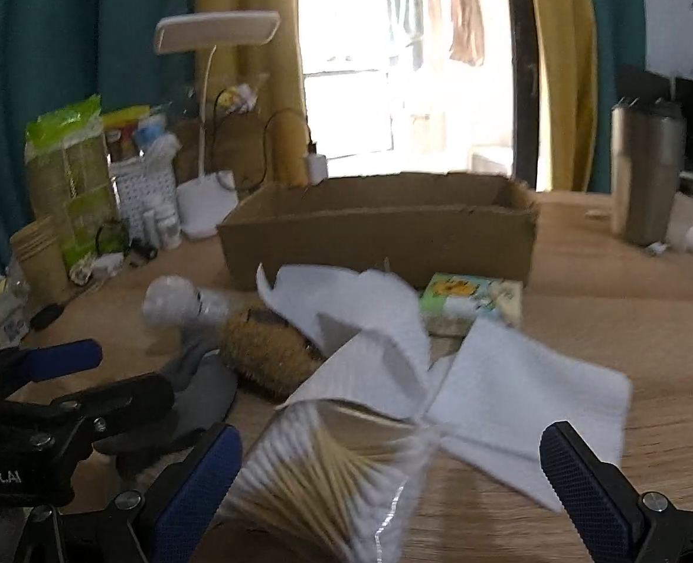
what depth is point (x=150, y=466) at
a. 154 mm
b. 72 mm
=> a.
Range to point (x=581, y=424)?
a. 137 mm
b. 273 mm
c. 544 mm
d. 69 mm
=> a.
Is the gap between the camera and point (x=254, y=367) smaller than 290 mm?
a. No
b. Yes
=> b.
